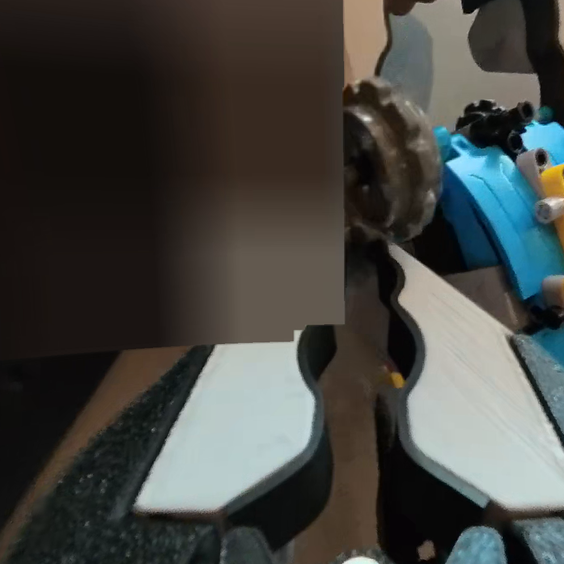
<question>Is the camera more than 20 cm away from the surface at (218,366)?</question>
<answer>No.</answer>
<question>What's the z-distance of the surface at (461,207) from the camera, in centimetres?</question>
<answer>14.9 cm.</answer>
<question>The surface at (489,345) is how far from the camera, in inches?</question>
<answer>3.4 in.</answer>
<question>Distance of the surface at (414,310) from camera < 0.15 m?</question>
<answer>Yes.</answer>
